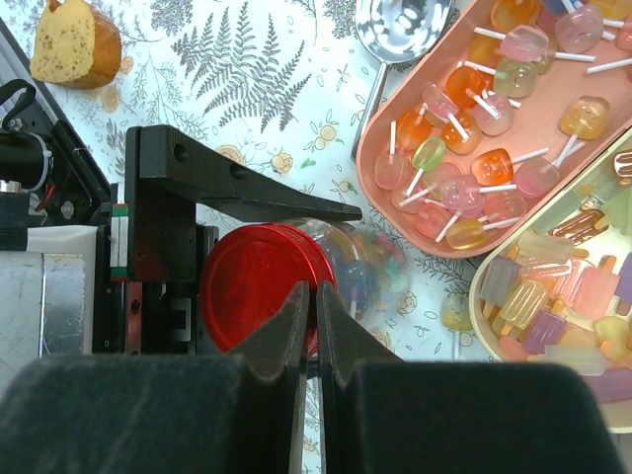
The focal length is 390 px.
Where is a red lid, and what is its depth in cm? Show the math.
Position in the image: (253, 269)
Opposite edges: (200, 310), (310, 238)
Apparent size = √((310 - 200)² + (310 - 238)²) = 131 px
Real size ≈ 5.9 cm
Depth = focal length × real size / apparent size = 390 × 5.9 / 131 = 17.6 cm
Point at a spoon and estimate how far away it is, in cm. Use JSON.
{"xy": [398, 30], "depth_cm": 25.0}
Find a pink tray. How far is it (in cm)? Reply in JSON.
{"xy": [534, 130], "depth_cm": 22.4}
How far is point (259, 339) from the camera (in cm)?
9.0
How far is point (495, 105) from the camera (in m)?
0.222
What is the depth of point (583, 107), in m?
0.209
